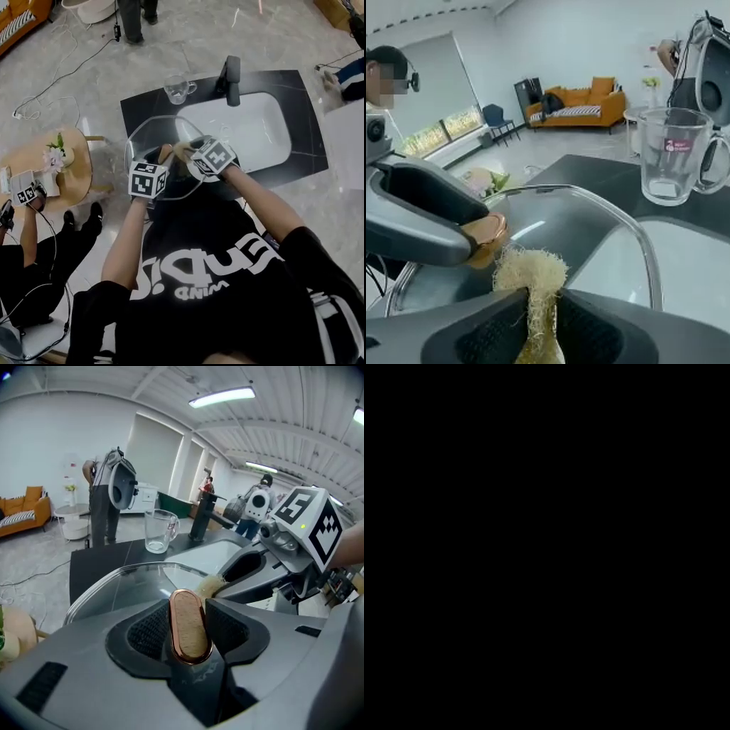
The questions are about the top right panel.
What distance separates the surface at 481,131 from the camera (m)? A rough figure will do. 3.58 m.
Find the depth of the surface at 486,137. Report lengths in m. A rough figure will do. 3.59 m.
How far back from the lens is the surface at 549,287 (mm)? 88 mm.
